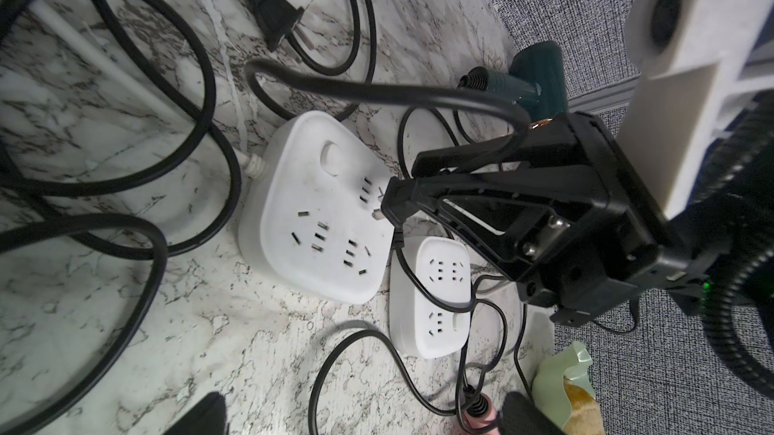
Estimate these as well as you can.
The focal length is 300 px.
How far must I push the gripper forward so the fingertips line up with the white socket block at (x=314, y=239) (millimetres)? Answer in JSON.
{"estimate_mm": 83}

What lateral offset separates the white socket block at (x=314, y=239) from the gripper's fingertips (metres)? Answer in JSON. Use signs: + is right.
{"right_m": -0.023}

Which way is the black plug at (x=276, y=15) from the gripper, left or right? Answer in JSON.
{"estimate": "left"}

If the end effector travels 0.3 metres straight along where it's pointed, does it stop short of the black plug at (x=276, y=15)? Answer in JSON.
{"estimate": false}

